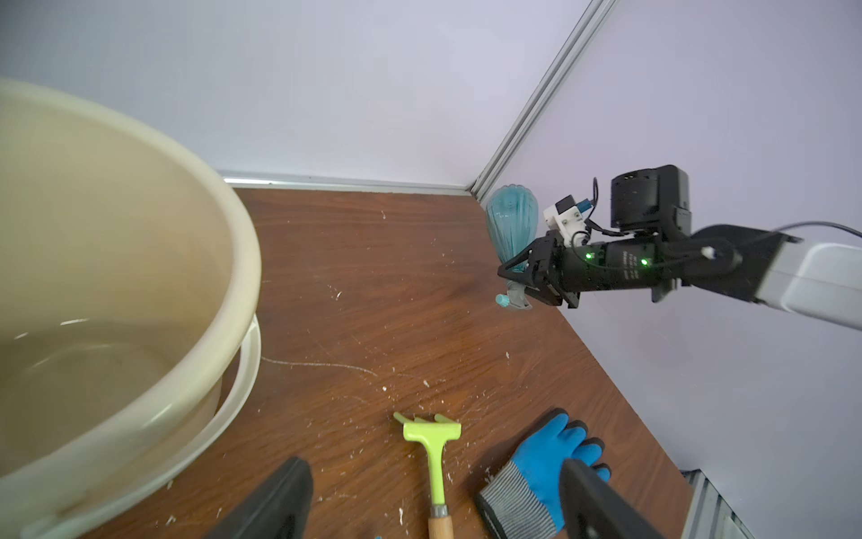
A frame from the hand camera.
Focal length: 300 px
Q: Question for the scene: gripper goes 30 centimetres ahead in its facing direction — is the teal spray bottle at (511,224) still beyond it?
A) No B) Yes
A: B) Yes
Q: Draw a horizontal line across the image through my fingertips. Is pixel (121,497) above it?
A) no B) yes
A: A) no
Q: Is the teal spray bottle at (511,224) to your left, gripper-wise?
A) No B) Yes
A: A) No
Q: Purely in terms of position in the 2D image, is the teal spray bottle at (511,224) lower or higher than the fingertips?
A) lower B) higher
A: B) higher
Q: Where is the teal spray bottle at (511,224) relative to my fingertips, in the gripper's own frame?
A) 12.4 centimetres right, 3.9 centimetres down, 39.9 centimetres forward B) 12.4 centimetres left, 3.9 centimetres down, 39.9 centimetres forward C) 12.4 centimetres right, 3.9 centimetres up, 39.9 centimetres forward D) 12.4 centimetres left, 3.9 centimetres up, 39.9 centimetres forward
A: A) 12.4 centimetres right, 3.9 centimetres down, 39.9 centimetres forward
